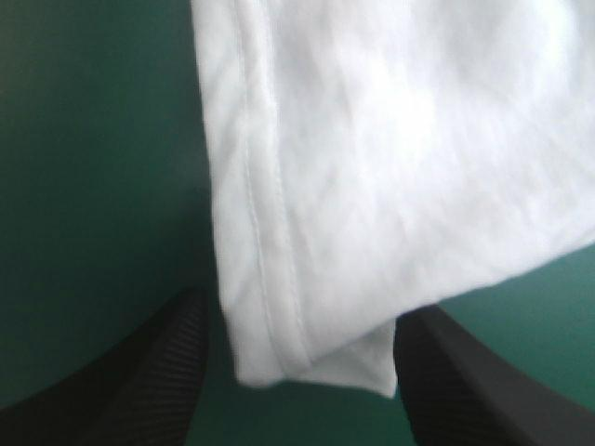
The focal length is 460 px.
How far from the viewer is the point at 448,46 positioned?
0.399ft

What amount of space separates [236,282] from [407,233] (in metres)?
0.049

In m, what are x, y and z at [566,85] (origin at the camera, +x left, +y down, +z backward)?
(-0.072, -0.031, -0.123)

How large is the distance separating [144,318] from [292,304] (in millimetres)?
44

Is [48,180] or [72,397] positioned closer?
[72,397]

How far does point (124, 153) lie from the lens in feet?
0.406

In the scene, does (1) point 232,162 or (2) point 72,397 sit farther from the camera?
(1) point 232,162

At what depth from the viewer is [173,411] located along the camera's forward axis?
95 mm

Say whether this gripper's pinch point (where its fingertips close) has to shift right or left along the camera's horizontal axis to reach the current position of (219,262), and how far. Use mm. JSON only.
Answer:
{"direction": "left", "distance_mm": 22}

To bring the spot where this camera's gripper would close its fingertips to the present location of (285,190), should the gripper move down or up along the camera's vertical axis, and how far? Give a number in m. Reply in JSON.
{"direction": "up", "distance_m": 0.035}

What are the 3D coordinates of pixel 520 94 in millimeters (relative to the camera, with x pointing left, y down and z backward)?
(-59, -28, -123)

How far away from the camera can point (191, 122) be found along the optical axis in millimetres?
122

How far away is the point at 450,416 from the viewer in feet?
0.278

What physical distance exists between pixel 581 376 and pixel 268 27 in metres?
0.139

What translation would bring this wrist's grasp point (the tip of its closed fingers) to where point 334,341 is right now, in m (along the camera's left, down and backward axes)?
(-0.009, 0.007, -0.006)

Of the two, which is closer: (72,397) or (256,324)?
(72,397)

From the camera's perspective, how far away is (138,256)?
0.130m

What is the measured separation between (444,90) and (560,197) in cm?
4.4

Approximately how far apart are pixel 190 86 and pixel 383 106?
0.168ft

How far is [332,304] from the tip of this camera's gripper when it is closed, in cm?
1.0

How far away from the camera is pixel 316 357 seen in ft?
0.423

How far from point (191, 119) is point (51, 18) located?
1.63 inches

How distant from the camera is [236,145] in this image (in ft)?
0.399

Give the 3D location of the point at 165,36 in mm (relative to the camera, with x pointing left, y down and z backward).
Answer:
(33, -42, -117)

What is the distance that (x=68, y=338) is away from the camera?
134mm
